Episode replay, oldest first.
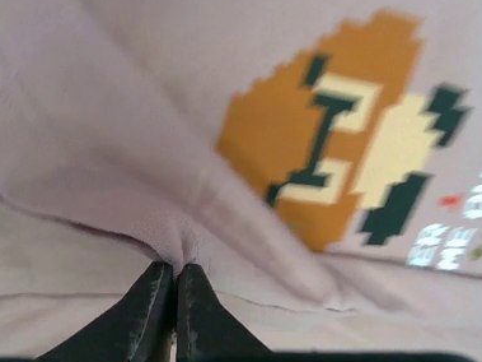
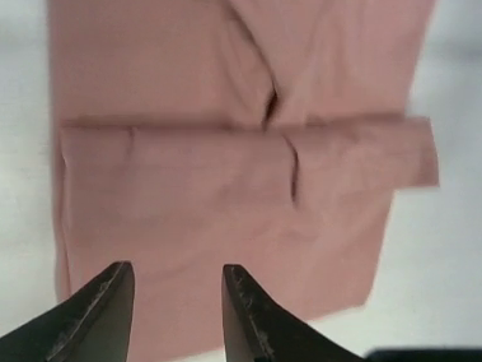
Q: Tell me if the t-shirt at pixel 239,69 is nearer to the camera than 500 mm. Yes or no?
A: Yes
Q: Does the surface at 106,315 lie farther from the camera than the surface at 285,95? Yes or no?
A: No
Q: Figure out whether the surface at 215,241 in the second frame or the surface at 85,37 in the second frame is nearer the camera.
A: The surface at 85,37 in the second frame
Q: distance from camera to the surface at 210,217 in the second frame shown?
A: About 299 mm
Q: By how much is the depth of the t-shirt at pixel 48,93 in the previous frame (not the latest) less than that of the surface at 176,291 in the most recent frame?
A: 145 mm
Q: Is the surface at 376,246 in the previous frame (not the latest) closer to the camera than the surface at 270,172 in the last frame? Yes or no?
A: Yes
